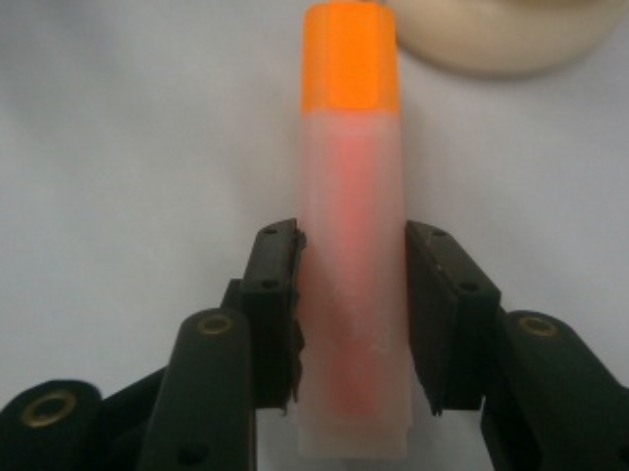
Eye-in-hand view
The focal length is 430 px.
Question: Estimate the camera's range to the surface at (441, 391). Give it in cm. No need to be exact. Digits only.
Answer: 7

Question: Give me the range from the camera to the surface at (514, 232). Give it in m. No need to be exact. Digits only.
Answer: 0.14

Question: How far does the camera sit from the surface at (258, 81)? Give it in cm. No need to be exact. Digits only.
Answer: 15

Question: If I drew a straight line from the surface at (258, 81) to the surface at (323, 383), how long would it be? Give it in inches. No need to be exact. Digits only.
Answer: 5

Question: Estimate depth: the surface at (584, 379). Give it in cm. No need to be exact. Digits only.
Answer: 6

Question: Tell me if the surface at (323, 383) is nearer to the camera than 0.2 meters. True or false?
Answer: True

